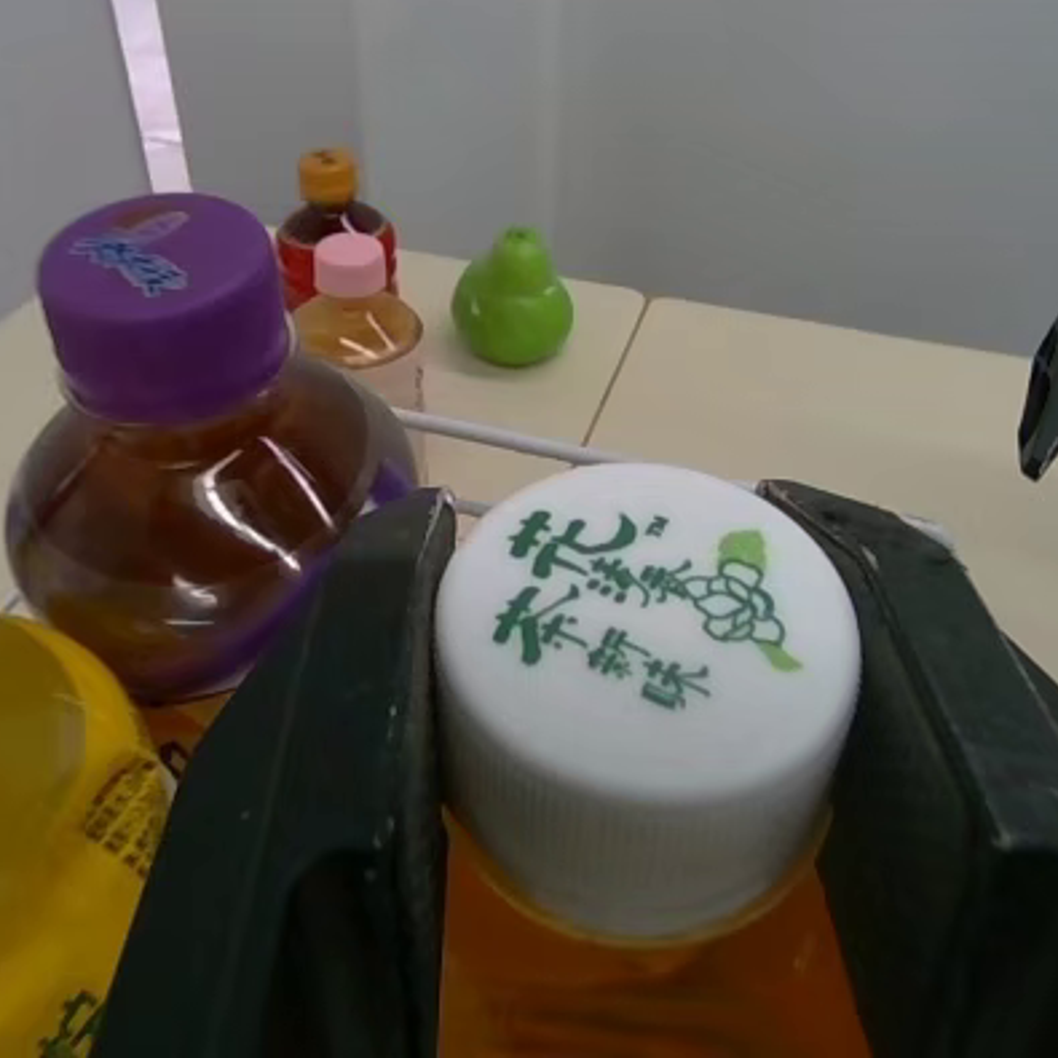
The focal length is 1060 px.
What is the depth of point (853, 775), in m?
0.073
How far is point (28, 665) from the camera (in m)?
0.123
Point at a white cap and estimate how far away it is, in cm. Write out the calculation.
Location: (649, 641)
Endpoints: (648, 467), (648, 936)
Size in pixels = 936 − 467 = 469 px
Actual size ≈ 3.4 cm
Distance from the camera = focal length × actual size ÷ size in pixels = 1060 × 3.4 ÷ 469 = 7.7 cm
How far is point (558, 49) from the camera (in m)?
0.933
